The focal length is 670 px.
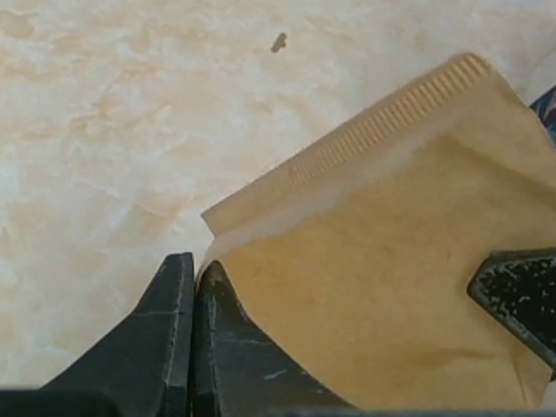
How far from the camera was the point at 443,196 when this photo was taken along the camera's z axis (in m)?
0.172

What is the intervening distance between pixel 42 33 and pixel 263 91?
18.5 cm

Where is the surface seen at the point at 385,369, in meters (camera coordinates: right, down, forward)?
(0.026, 0.040, 0.172)

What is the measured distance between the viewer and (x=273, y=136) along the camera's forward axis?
1.758 feet

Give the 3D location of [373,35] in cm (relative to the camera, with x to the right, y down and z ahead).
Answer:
(8.4, -15.7, 61.7)

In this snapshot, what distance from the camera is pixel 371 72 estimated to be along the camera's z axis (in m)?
0.595

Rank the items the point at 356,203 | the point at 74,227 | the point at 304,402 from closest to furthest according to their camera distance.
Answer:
the point at 304,402 → the point at 356,203 → the point at 74,227

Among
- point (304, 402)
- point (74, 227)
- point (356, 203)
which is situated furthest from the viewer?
point (74, 227)

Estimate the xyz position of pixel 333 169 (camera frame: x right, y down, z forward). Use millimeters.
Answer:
(13, -10, 167)

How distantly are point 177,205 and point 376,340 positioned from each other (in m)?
0.329

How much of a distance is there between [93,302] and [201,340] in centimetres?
35.5

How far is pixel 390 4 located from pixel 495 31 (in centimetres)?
10.6

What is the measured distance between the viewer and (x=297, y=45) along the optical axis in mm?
586

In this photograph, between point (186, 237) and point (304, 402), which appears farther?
point (186, 237)

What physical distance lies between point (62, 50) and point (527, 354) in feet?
1.425

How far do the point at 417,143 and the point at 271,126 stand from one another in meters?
0.379

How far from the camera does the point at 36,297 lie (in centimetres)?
42.3

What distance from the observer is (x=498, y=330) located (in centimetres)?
18.6

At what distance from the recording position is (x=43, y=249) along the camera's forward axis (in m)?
0.438

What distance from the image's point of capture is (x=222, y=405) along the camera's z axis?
7.3cm

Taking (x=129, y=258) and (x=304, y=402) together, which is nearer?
(x=304, y=402)

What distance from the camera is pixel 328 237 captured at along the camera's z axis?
16.3 cm

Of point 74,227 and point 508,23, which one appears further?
point 508,23
